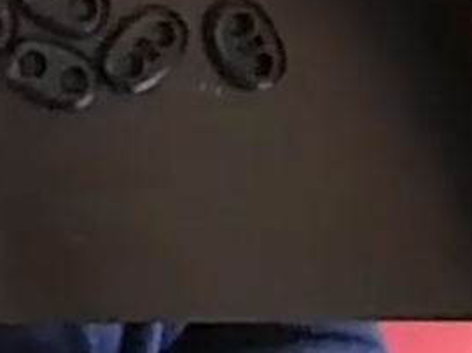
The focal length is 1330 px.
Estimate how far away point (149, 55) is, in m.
0.308
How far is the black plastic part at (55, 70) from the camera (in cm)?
30.7
